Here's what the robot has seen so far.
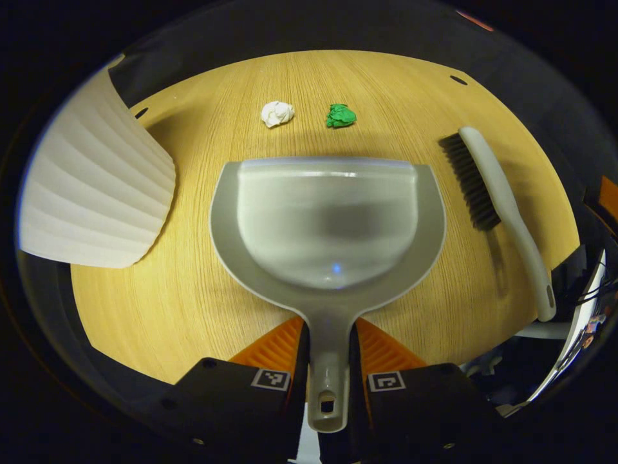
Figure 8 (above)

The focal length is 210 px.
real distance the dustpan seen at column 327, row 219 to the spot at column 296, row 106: 17.5 cm
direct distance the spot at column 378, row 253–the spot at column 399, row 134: 15.7 cm
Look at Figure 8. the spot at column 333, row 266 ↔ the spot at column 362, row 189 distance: 8.0 cm
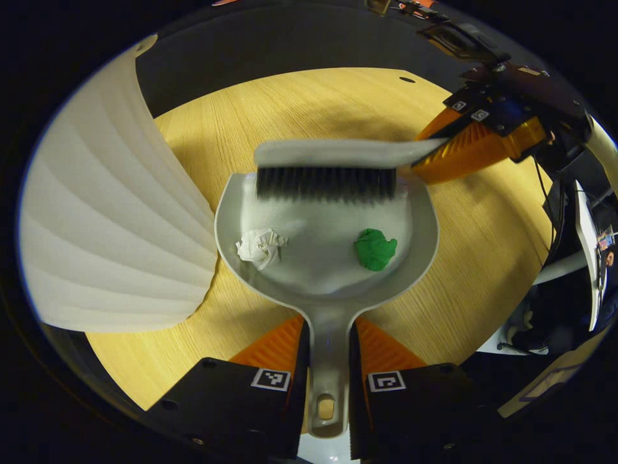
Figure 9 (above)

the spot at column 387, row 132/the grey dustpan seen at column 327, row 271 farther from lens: the spot at column 387, row 132
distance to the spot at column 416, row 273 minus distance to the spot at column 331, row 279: -2.8 cm
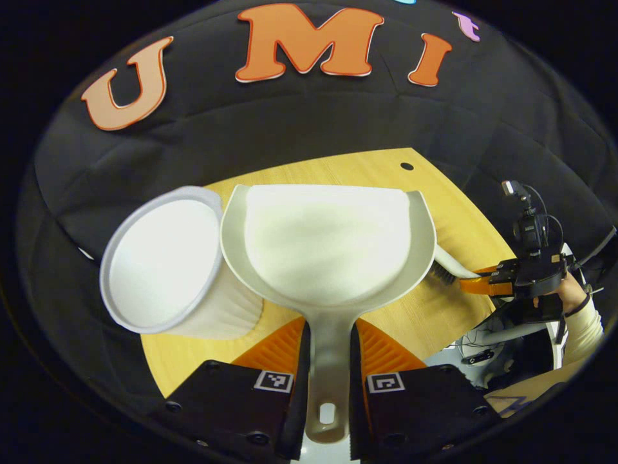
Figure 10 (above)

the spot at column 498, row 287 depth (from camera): 15.8 cm
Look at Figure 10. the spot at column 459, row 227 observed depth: 32.7 cm
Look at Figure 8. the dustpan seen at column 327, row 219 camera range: 17.2 cm
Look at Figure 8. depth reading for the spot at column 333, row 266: 16.1 cm
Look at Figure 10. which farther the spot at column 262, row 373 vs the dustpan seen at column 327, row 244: the dustpan seen at column 327, row 244
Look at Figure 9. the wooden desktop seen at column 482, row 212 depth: 17.2 cm
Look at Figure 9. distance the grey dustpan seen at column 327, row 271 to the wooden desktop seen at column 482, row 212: 19.1 cm
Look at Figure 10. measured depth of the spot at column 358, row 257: 15.8 cm
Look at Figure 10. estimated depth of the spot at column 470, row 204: 36.4 cm
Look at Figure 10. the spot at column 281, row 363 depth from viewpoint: 7.9 cm
